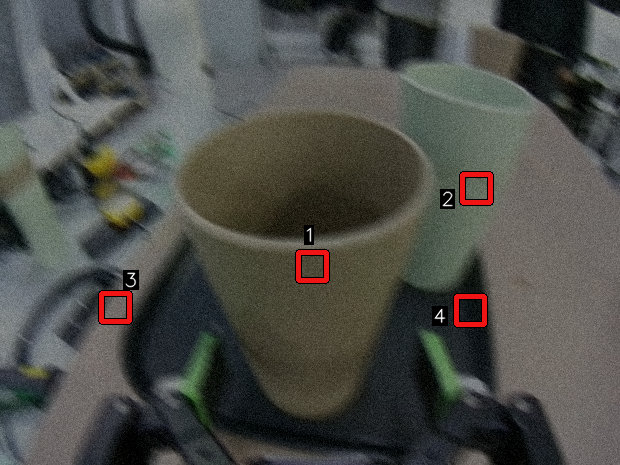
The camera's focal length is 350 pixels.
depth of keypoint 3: 26 centimetres
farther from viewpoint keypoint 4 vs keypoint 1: keypoint 4
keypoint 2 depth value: 19 centimetres
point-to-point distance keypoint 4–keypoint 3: 29 centimetres
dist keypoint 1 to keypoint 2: 15 centimetres
